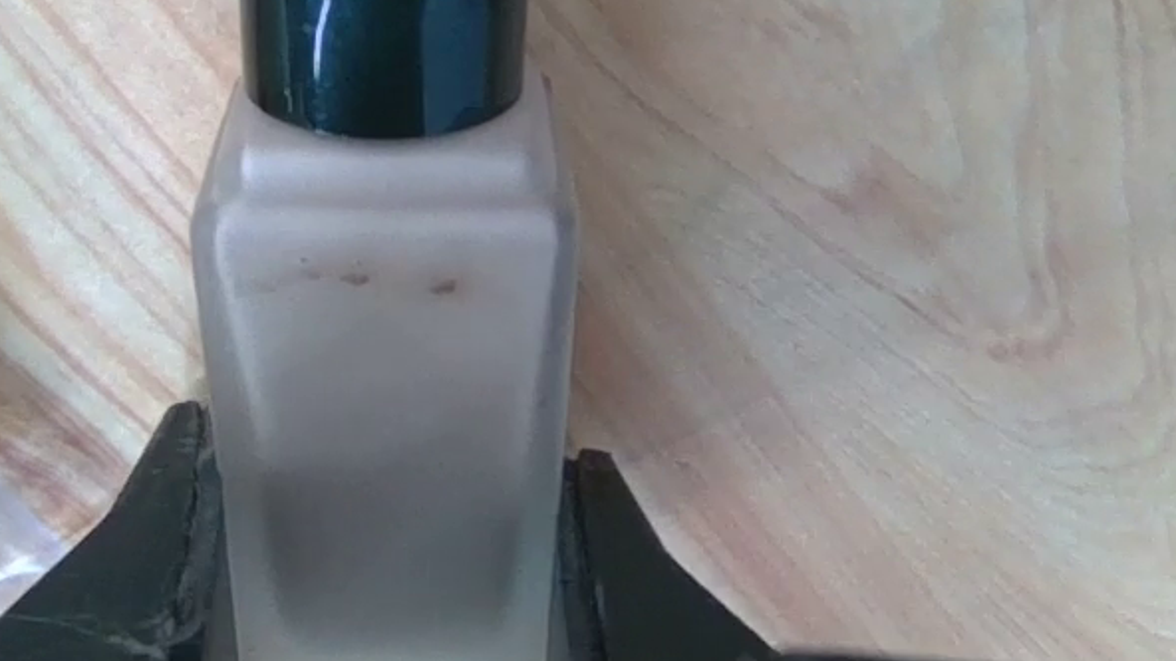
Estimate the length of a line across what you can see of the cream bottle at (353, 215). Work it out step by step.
Real size ~ 3.0 cm
Endpoints: (195, 215), (573, 215)
Size in the image = 573 - 195 = 378 px
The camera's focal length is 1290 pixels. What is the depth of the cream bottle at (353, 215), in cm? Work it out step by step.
Distance = focal length * real size / size in the image = 1290 * 3.0 / 378 = 10.2 cm
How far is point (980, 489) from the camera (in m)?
0.155
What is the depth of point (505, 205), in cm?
10.0
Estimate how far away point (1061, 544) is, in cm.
15.9
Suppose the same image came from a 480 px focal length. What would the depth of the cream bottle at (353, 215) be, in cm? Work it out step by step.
Distance = focal length * real size / size in the image = 480 * 3.0 / 378 = 3.8 cm
